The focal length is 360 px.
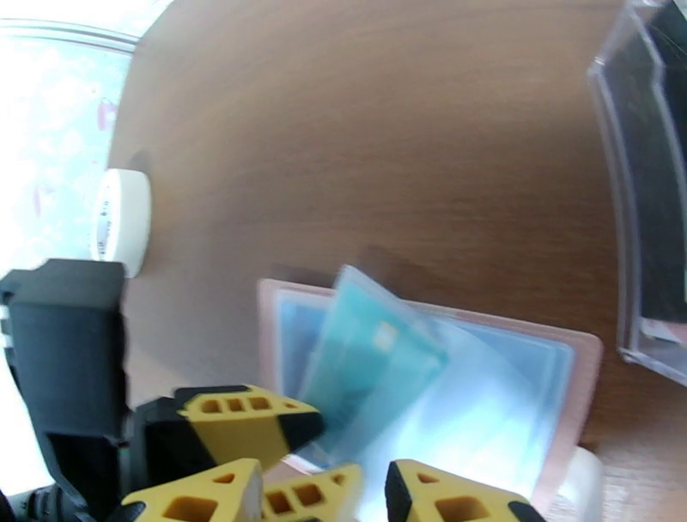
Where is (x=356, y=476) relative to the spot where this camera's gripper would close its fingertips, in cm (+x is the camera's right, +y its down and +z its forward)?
(0.5, 2.4, 3.3)

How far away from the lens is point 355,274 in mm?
162

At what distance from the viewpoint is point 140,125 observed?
0.345 metres

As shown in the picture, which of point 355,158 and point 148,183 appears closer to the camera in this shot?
point 355,158

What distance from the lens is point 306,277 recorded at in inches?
7.15

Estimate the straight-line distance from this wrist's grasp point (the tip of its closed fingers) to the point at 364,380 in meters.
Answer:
0.065

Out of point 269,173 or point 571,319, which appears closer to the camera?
point 571,319

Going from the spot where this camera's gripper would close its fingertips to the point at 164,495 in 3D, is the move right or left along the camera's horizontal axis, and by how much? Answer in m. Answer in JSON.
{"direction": "left", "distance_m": 0.041}

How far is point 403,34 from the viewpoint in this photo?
0.141m

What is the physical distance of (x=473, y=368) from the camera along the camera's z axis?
12.8 cm

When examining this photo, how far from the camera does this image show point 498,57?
115mm

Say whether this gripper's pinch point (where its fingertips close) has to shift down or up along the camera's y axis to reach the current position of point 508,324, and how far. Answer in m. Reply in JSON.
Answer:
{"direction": "up", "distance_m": 0.034}

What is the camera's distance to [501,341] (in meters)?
0.121

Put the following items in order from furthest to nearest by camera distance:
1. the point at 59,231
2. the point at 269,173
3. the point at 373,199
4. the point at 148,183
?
the point at 59,231, the point at 148,183, the point at 269,173, the point at 373,199

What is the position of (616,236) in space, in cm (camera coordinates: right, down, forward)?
(9.5, -1.6, 9.4)

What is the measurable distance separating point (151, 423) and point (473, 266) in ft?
0.460

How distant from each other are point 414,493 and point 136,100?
0.506 metres

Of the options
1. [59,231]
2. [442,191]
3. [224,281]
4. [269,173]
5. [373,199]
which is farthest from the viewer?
[59,231]

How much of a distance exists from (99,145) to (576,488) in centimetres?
67.6

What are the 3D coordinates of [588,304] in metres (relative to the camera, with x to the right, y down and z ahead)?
(0.086, 0.007, 0.101)

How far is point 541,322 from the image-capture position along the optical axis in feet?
0.369

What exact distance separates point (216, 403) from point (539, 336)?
0.134 metres

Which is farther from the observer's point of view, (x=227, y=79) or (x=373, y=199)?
(x=227, y=79)

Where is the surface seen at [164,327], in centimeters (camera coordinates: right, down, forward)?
(-15.0, 3.8, 28.7)

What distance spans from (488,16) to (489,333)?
0.138 metres

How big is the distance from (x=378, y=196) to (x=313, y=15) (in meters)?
0.136

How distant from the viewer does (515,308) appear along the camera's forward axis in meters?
0.119
